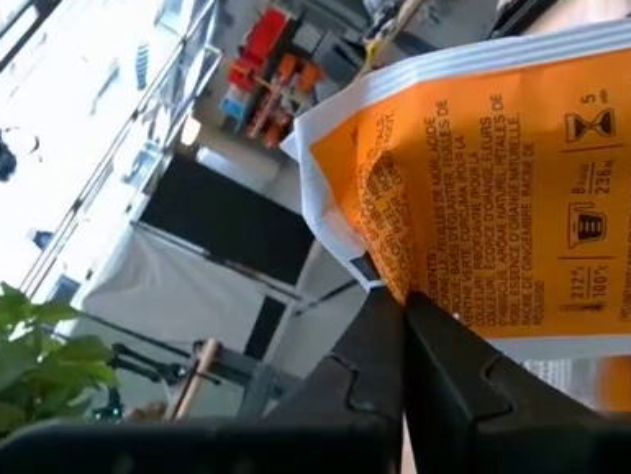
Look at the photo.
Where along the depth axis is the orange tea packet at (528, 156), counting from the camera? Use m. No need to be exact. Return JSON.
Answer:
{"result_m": 0.09}
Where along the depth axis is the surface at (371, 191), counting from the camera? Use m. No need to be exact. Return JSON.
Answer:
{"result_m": 0.09}
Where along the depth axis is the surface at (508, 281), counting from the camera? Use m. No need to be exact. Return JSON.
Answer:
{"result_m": 0.10}
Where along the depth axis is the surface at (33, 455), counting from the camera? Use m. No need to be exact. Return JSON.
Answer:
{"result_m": 0.04}
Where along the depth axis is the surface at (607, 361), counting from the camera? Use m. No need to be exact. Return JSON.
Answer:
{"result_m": 0.27}
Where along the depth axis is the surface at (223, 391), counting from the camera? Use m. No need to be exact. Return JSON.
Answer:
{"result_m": 2.73}
